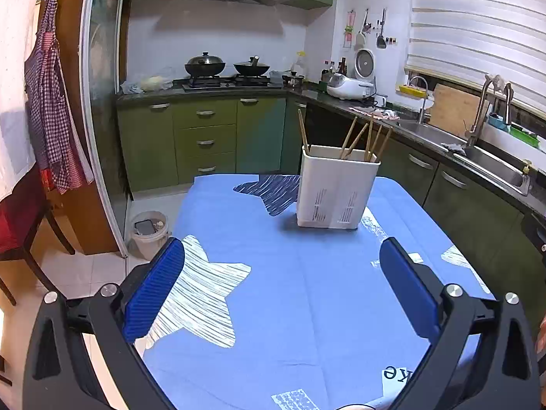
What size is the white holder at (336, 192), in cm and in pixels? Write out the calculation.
True size ≈ 13.9 cm
Opposite edges: (299, 184), (370, 192)
Size in the image = √((370 - 299)² + (192 - 184)²) = 71 px
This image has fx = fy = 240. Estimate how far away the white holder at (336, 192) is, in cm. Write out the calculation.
Depth = focal length · true size / size in the image = 240 · 13.9 / 71 = 47.0 cm
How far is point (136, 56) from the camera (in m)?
1.574
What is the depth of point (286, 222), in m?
0.498
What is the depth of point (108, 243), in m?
1.078
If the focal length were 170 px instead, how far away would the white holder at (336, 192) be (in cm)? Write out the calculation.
Depth = focal length · true size / size in the image = 170 · 13.9 / 71 = 33.3 cm
